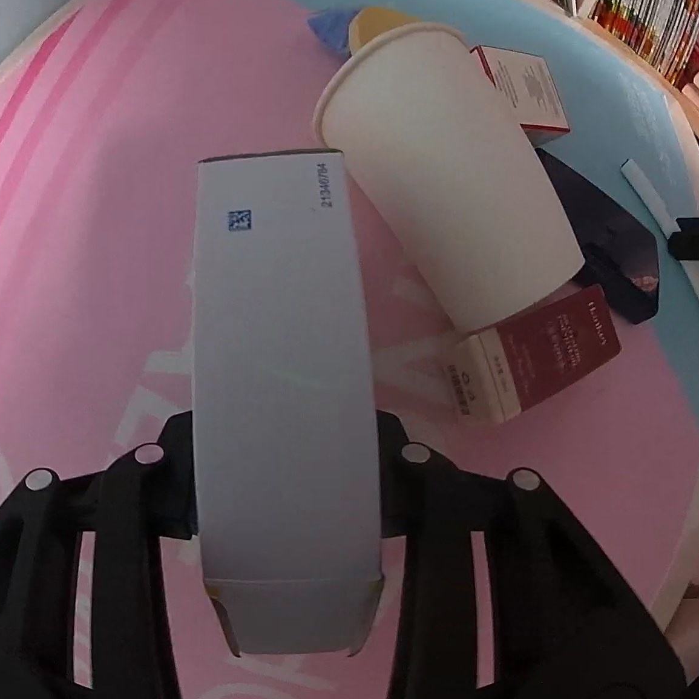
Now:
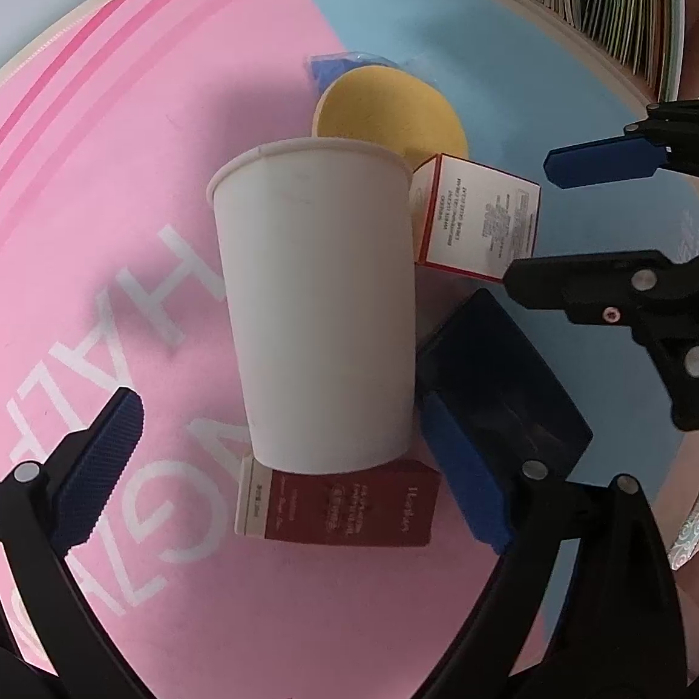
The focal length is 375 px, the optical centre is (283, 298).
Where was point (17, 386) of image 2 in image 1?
[111, 435]
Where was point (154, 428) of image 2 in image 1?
hidden
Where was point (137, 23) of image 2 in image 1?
[92, 42]
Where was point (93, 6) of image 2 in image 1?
[30, 47]
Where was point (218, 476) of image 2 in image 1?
[418, 404]
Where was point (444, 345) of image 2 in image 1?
hidden
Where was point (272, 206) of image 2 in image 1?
[427, 70]
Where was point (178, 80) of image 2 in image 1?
[173, 68]
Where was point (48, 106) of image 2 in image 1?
[26, 135]
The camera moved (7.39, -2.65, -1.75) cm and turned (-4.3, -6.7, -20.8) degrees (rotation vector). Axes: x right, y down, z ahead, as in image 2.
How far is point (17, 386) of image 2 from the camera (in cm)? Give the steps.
Same point in image 1: (111, 435)
Lens distortion: too large to triangulate
Depth by eye ~ 15.2 cm
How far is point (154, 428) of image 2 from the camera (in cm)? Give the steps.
Same point in image 1: hidden, so can't triangulate
Depth by eye ~ 14.5 cm
